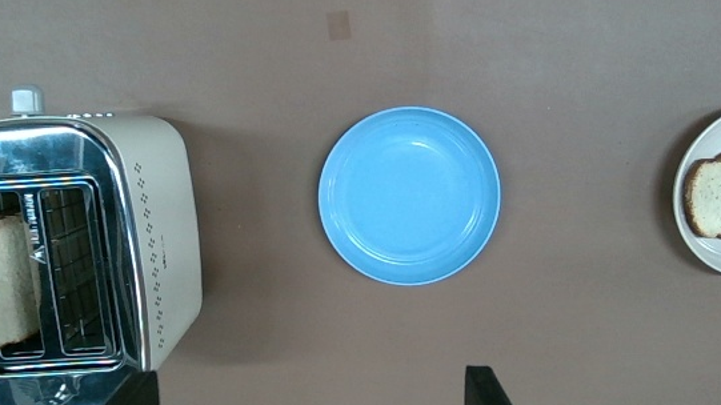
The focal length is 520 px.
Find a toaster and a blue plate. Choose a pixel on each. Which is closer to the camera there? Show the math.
Toaster: at (96, 183), depth ≈ 40.2 cm
Blue plate: at (411, 185), depth ≈ 58.0 cm
Comparison: 40.2 < 58.0
Answer: toaster
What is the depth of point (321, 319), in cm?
61.0
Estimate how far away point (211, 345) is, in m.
0.616
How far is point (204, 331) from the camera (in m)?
0.613
